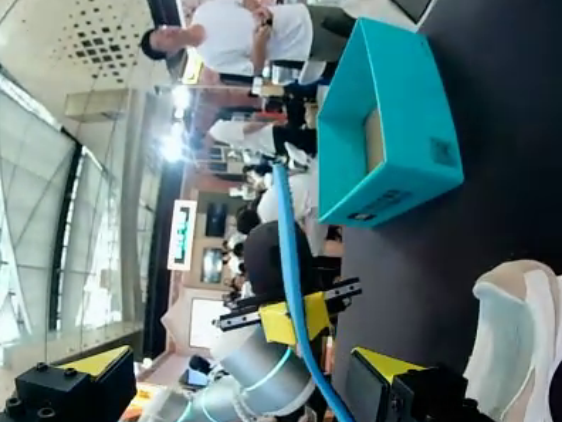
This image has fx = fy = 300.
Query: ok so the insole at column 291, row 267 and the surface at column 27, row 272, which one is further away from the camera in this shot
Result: surface at column 27, row 272
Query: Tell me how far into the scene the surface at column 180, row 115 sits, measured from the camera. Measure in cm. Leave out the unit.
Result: 645.6
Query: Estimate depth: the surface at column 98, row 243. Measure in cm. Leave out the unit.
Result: 553.3
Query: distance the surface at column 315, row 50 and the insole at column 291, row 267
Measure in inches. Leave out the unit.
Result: 67.5
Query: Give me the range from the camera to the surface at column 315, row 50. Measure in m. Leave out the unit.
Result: 1.564
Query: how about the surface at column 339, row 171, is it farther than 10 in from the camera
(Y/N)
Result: Y
